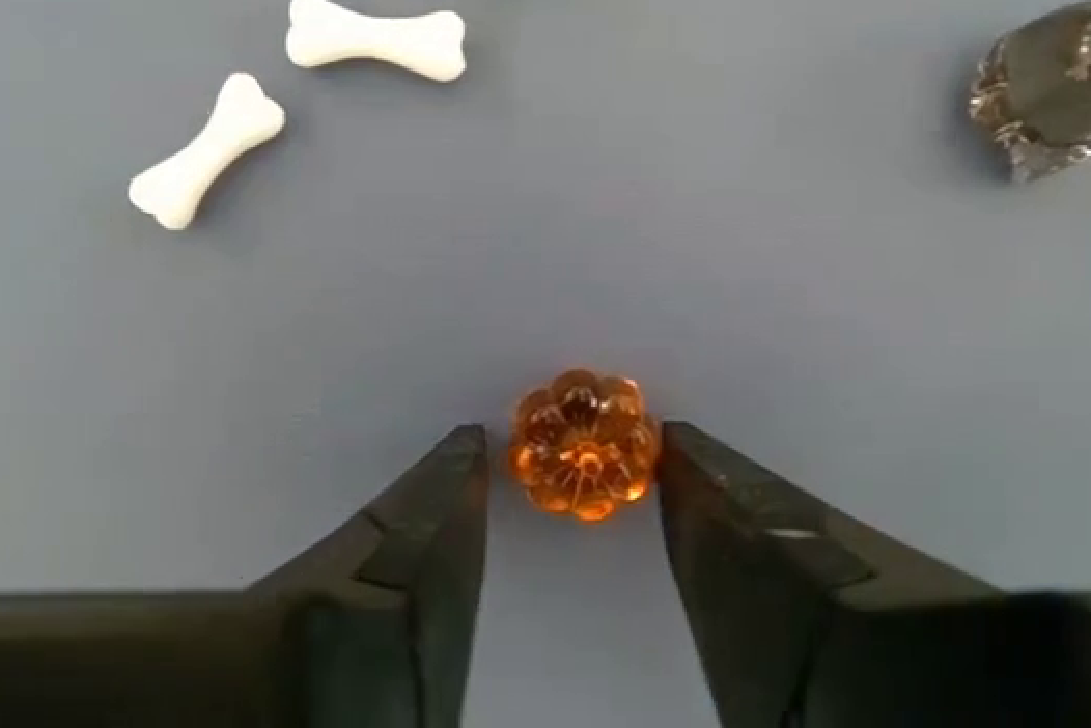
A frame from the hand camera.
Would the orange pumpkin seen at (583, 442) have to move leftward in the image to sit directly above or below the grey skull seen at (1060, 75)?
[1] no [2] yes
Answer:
1
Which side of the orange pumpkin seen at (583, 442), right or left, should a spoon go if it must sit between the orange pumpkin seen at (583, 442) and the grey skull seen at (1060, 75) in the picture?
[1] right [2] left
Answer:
1
